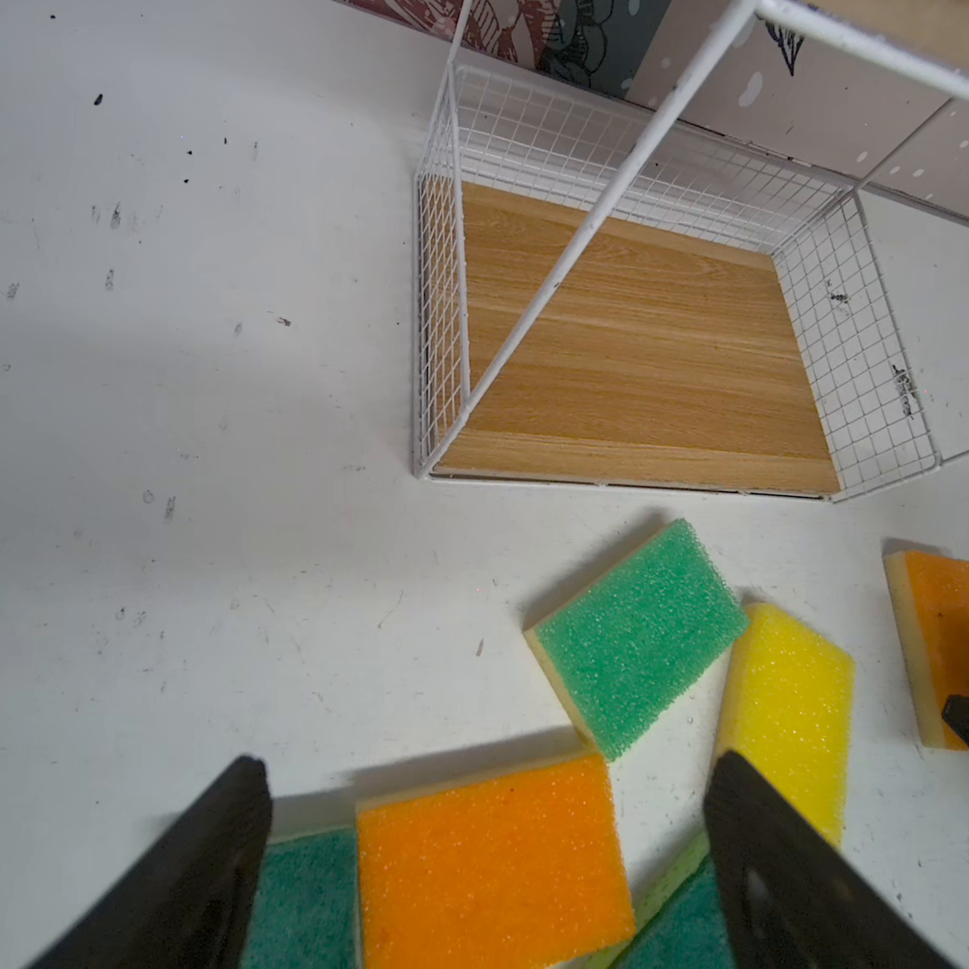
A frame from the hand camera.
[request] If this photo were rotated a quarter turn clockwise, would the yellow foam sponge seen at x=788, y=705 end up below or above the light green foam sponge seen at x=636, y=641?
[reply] Below
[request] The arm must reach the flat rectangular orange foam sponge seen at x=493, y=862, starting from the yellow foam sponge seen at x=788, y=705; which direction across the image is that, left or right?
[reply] Left
